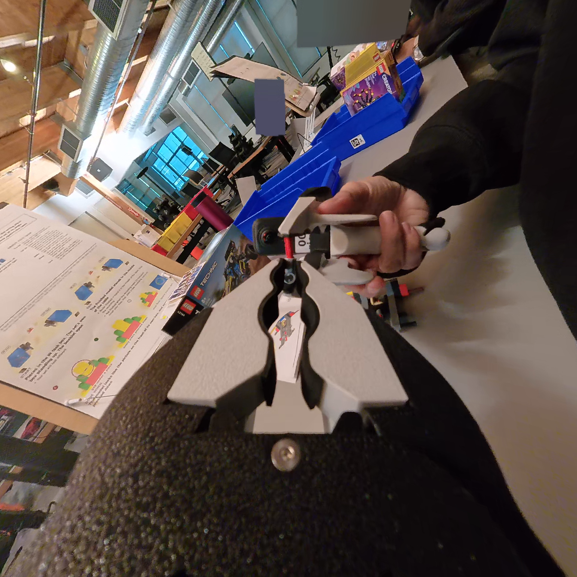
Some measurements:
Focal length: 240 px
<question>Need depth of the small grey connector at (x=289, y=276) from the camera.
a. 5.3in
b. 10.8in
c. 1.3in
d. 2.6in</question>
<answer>a. 5.3in</answer>
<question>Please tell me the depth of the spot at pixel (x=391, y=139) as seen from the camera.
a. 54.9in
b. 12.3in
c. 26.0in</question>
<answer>c. 26.0in</answer>
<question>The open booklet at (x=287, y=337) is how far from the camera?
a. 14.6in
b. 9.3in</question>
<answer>a. 14.6in</answer>
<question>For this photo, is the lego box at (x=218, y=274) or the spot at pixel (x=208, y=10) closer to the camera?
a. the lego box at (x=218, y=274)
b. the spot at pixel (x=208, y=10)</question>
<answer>a. the lego box at (x=218, y=274)</answer>
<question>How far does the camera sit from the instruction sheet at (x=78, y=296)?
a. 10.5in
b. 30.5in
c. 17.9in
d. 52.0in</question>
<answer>c. 17.9in</answer>
